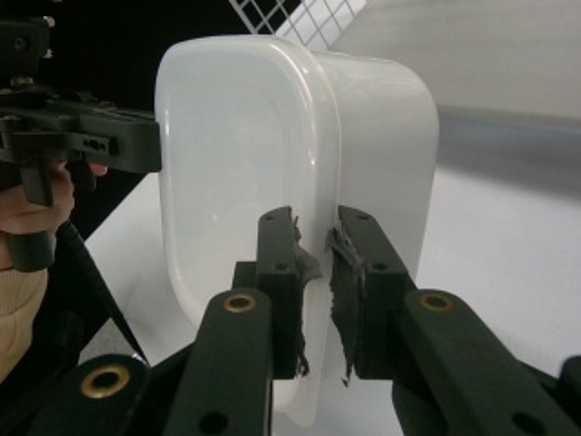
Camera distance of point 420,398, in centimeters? Approximately 6.6cm.
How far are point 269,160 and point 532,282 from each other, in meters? Approximately 0.162m.
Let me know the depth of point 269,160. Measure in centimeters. Approximately 13.3cm.
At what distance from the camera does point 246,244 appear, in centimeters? Approximately 16.3cm.
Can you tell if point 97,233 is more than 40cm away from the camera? Yes.
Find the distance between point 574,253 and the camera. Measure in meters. Approximately 0.205m.
